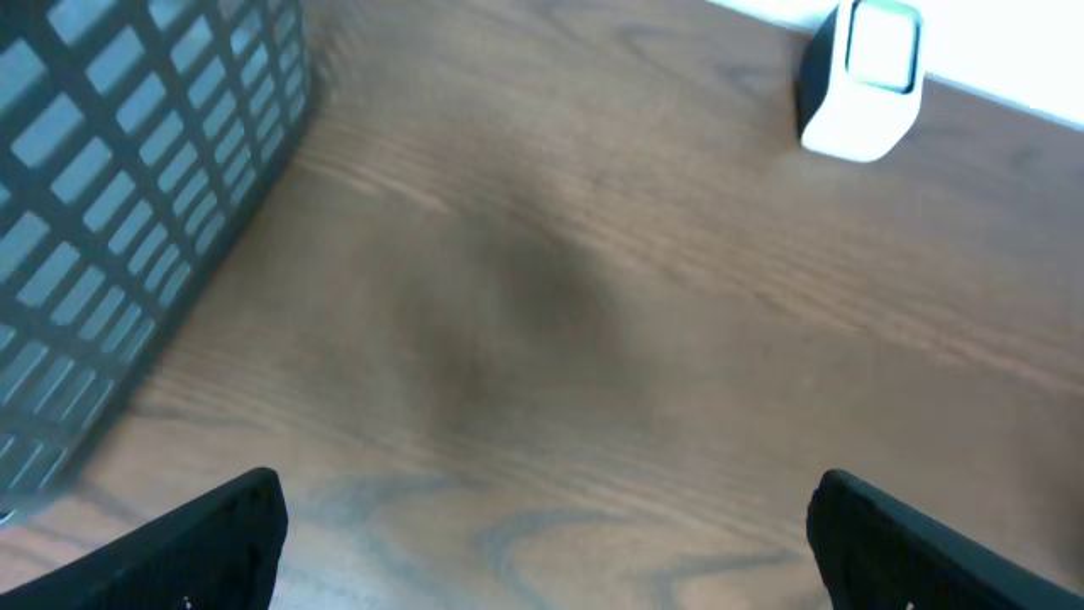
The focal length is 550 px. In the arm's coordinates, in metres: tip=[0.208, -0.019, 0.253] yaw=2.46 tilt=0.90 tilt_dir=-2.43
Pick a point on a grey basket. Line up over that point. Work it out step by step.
Grey basket: at (156, 95)
Spot straight below the gripper: (449, 537)
Gap right in the image ≈ -0.146 m
Gap up in the image ≈ 0.165 m
Image right, in the arm's axes = (cos(yaw), sin(yaw)) = (cos(2.46), sin(2.46)) = (-0.777, 0.630)
Image up, in the arm's axes = (-sin(yaw), cos(yaw)) = (-0.630, -0.777)
Move = gap right × image right + gap up × image up = -0.146 × (-0.777, 0.630) + 0.165 × (-0.630, -0.777) = (0.009, -0.220) m
New position = tip + move = (0.208, -0.019) + (0.009, -0.220) = (0.217, -0.239) m
Length of the move = √(0.009² + (-0.220)²) = 0.220 m
Lined up already (within 0.02 m)? 0.220 ≥ 0.02, so no
